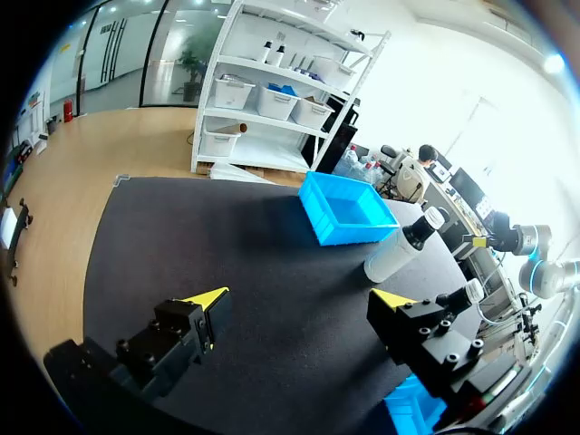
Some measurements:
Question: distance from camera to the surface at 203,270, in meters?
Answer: 0.259

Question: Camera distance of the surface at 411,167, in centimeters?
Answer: 169.8

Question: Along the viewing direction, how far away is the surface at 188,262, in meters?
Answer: 0.256

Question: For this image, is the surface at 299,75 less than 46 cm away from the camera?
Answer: No

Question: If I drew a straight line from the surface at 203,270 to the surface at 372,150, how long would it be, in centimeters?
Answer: 257.8

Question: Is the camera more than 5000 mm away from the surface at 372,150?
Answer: No

